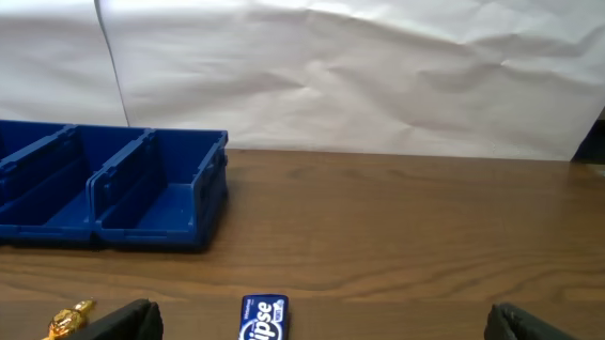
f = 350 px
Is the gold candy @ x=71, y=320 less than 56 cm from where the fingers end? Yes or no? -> Yes
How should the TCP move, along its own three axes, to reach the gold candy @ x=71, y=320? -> Left by 20.5 cm; down by 14.2 cm; forward by 11.8 cm
